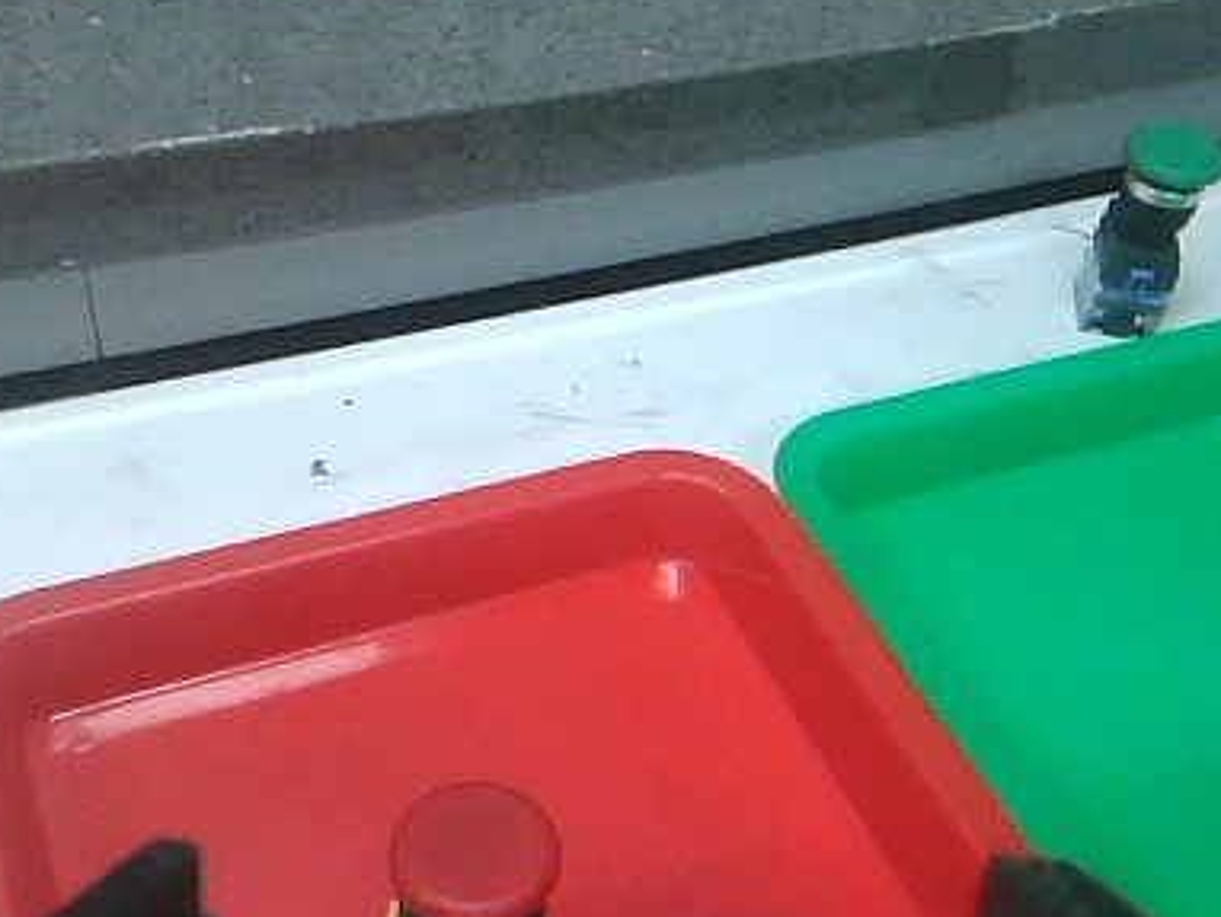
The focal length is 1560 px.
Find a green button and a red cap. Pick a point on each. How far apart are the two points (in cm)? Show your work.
Green button: pixel (1174, 158), depth ≈ 58.5 cm
Red cap: pixel (471, 848), depth ≈ 34.9 cm
Difference in the image plane ≈ 32.4 cm
Depth difference = 58.5 - 34.9 = 23.6 cm
Distance = sqrt(difference in the image plane^2 + depth difference^2) = sqrt(32.4^2 + 23.6^2) = 40.1 cm
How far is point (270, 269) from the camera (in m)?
0.56
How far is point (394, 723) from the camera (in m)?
0.47
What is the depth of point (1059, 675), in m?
0.50
